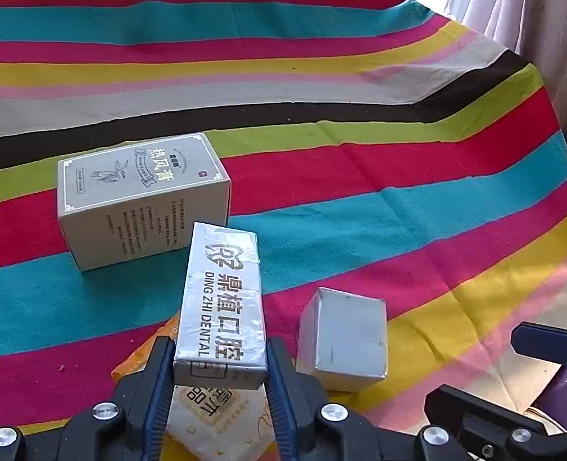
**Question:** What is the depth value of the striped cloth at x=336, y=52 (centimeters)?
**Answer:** 50.9 centimeters

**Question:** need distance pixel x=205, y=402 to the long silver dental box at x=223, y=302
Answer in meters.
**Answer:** 0.048 meters

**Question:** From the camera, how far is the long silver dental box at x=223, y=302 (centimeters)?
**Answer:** 12.3 centimeters

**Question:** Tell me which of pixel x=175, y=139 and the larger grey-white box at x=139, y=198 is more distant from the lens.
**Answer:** pixel x=175, y=139

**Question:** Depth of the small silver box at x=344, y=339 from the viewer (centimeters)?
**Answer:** 16.2 centimeters

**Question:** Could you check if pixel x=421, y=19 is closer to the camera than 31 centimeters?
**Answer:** no

